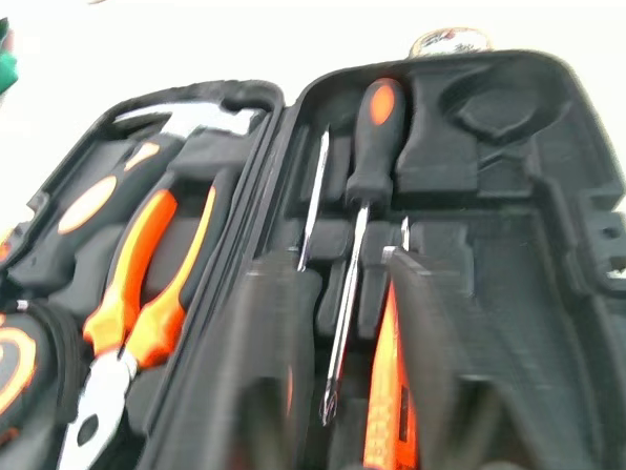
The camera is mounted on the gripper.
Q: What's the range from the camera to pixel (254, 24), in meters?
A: approx. 0.376 m
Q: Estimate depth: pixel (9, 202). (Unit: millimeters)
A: approx. 292 mm
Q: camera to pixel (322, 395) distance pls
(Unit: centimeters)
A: approx. 14.2 cm
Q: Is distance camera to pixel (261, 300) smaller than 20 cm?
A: yes
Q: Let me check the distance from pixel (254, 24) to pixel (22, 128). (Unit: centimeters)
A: approx. 22.8 cm
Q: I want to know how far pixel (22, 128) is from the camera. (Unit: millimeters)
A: approx. 363 mm
